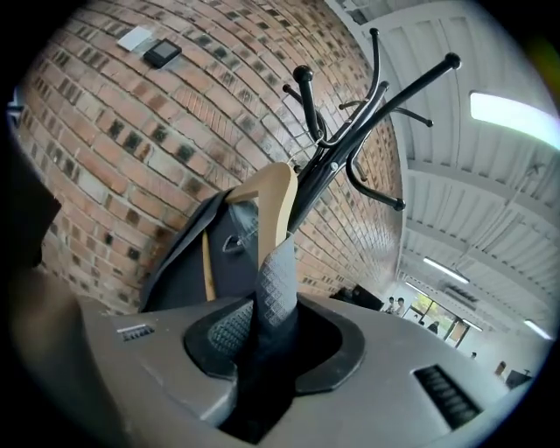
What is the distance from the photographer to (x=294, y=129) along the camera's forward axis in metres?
0.43

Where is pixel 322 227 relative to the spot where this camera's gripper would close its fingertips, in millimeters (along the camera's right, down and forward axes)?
(238, -22, 581)

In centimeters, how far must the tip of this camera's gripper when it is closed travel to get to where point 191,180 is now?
38.3

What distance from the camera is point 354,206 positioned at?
0.78 metres

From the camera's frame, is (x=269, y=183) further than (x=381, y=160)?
No

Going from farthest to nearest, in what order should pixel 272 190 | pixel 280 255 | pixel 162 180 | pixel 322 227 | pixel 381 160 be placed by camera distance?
pixel 381 160, pixel 322 227, pixel 162 180, pixel 272 190, pixel 280 255

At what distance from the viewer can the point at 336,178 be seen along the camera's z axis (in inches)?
24.35

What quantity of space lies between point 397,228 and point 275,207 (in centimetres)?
242.3

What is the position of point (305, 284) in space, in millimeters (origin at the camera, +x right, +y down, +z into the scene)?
(174, 410, 811)

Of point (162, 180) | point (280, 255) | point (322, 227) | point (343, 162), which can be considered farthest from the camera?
point (322, 227)

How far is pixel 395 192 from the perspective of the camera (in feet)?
3.73

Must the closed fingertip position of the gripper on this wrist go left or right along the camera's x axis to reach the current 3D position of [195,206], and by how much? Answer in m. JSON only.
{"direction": "left", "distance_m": 0.251}

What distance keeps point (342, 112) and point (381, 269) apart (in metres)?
2.62

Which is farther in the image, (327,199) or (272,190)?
(327,199)

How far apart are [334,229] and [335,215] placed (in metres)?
0.09

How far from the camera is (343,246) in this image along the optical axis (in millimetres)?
871

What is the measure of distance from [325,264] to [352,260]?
385 mm

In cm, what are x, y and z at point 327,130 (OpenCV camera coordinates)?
(21.3, -40.2, 49.7)

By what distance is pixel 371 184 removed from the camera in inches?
31.96

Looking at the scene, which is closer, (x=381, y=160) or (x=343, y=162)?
(x=343, y=162)

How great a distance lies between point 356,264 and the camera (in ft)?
3.76

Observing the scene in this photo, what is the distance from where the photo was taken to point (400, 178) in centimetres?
113.1

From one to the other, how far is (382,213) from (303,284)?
3.336 ft

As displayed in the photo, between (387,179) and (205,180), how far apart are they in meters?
1.32

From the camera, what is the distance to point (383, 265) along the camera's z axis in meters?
1.95

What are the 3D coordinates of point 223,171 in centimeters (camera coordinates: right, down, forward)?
(-17.0, -15.7, 37.5)
